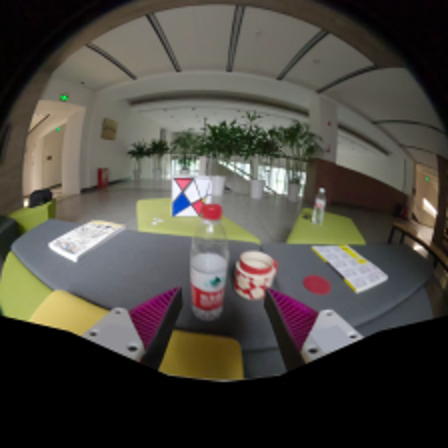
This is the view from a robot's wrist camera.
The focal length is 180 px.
**Question:** the bottle at (x=209, y=257) how wide
Use a full sentence.
**Answer:** To fit around the bottle at (x=209, y=257), the fingers should spread 5.9 centimetres.

**Question:** Could you estimate how far the red mug at (x=255, y=271) is from the camera? Use a full sentence.
**Answer:** The distance between the camera and the red mug at (x=255, y=271) comes out to 35.7 centimetres.

**Question:** How far does the bottle at (x=209, y=257) lie from the point of view of this shot? Use a full sentence.
**Answer:** Measured from the camera, the bottle at (x=209, y=257) is 26.8 centimetres away.

